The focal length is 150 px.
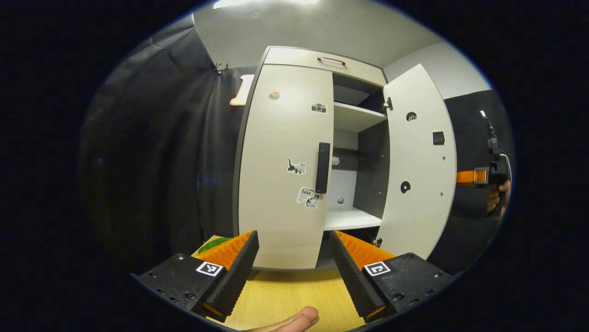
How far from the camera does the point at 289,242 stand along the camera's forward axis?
0.381m

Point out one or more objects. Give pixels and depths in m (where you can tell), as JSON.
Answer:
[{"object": "pale shoe cabinet", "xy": [285, 166], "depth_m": 0.378}, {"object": "black handle", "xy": [323, 167], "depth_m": 0.355}, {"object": "wooden table", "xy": [294, 294]}, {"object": "small handle", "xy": [331, 60], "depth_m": 0.406}]

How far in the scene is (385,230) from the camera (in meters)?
0.396

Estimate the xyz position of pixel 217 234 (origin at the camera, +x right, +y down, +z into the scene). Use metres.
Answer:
(-0.482, 0.478, 0.754)

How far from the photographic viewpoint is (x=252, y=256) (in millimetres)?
112

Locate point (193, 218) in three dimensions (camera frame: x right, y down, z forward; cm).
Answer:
(-58.6, 33.1, 66.0)

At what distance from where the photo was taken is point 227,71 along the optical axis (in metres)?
0.761

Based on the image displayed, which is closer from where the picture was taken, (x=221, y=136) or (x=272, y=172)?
(x=272, y=172)

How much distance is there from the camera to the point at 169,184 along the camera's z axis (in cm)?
48.8

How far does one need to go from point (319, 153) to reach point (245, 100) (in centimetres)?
67.6

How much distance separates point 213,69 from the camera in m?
0.662

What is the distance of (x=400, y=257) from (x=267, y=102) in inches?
17.65

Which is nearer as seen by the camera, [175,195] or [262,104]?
[262,104]

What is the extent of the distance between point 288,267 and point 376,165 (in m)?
0.539

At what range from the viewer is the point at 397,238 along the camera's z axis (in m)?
0.331

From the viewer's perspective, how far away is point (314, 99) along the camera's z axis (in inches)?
15.36

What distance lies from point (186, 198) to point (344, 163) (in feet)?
2.804

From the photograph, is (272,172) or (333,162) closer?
(272,172)
